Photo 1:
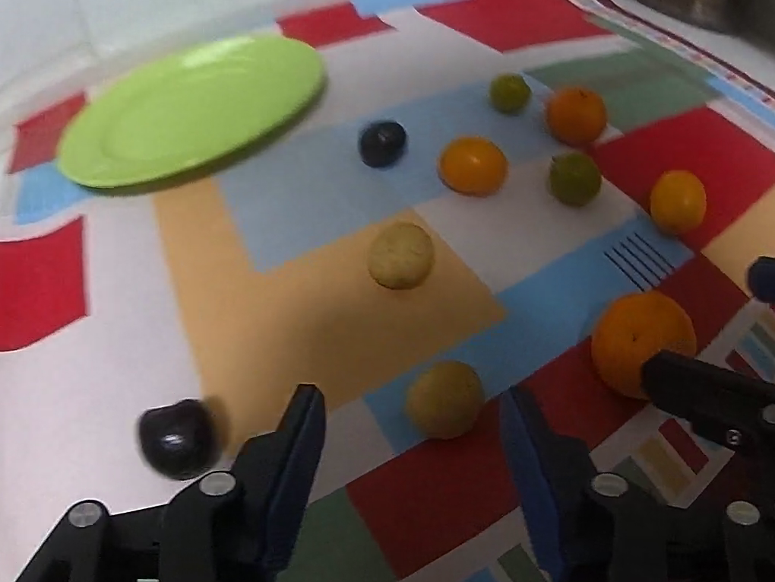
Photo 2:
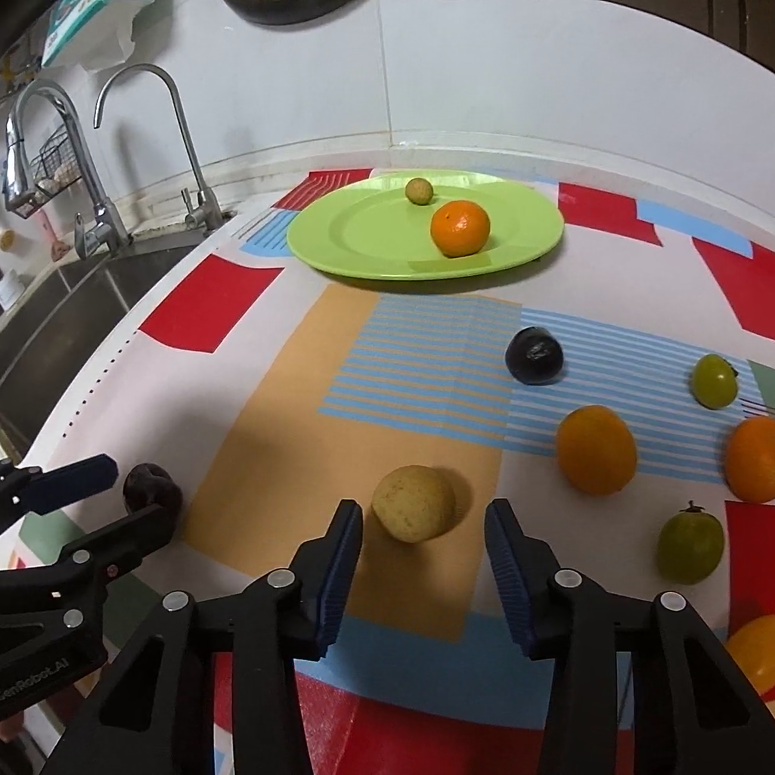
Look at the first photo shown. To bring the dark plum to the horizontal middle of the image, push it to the right.
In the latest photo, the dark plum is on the right.
